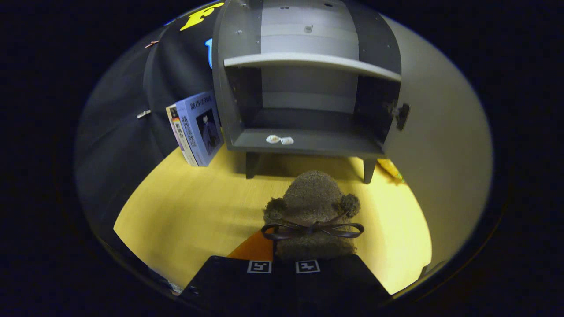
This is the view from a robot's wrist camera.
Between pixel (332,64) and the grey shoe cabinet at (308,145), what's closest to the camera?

pixel (332,64)

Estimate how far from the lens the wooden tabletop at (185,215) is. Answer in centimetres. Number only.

26.2

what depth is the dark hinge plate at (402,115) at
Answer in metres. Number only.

0.176

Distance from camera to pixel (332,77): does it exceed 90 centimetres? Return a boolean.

False

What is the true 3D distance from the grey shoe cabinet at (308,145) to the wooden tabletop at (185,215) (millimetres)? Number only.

336

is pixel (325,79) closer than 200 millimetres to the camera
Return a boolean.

False

